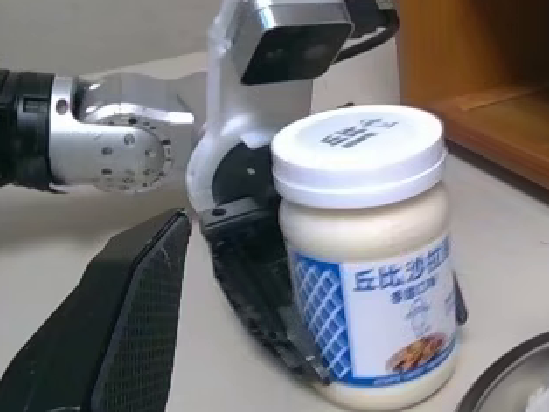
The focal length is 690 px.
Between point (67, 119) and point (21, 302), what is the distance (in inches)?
3.63

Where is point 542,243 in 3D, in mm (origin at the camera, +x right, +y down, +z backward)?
(132, 19, -330)

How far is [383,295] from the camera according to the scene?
223mm

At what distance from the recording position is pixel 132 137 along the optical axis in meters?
0.342

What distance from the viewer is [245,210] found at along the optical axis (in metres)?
0.289

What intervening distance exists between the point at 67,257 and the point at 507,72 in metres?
0.306

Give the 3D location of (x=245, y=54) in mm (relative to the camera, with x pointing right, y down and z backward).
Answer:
(-10, -57, -261)

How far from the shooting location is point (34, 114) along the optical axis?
0.331 metres

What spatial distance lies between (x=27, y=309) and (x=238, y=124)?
0.453 feet

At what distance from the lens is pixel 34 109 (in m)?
0.331

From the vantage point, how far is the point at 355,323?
0.228 m

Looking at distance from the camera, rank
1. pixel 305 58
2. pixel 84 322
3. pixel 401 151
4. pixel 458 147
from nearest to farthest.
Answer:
pixel 84 322, pixel 401 151, pixel 305 58, pixel 458 147

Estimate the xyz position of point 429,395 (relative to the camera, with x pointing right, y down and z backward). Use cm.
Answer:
(5.5, 6.8, -24.4)

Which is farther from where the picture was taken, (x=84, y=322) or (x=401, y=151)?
(x=401, y=151)

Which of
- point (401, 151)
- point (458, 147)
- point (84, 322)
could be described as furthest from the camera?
point (458, 147)

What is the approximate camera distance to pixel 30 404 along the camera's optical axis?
0.070 m

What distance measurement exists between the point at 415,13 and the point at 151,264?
1.223 feet

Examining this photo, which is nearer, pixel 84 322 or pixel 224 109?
pixel 84 322

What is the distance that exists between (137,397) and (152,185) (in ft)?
0.931

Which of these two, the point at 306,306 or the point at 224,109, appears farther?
the point at 224,109

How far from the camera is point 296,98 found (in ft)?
0.982

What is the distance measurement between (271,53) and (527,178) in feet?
0.673

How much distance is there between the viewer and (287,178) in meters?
0.222
